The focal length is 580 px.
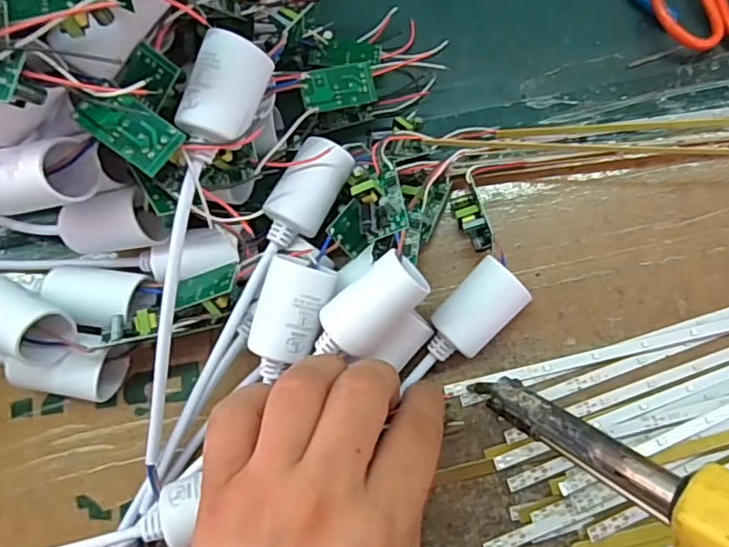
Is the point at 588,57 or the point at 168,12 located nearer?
the point at 168,12

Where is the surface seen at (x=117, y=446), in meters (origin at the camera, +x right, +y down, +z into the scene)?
(-0.116, 0.082, 0.307)

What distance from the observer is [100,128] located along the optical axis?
0.24 meters

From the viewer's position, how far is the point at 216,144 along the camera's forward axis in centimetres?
24.8

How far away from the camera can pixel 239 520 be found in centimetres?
21.6

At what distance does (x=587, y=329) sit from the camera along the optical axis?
0.932ft

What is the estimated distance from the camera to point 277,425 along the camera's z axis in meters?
0.22

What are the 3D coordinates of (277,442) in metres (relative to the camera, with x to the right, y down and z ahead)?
(-0.029, 0.059, 0.219)

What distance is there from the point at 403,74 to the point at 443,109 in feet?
0.10

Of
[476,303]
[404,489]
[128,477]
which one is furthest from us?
[128,477]

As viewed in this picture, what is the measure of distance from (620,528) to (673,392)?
0.07 m

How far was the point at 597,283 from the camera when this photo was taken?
28.7cm

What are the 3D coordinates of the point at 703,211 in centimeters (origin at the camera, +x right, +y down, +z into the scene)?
(18.1, -3.3, 28.5)

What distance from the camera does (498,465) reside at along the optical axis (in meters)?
0.28

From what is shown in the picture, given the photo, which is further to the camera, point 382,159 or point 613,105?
point 613,105

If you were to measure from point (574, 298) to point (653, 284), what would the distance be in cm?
4.2

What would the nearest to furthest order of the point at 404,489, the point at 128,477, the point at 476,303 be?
1. the point at 404,489
2. the point at 476,303
3. the point at 128,477

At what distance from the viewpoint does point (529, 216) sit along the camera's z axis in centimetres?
29.9

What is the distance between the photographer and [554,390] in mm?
281

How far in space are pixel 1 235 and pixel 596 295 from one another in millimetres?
319

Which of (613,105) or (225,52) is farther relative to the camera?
(613,105)

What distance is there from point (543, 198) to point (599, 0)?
5.31 inches
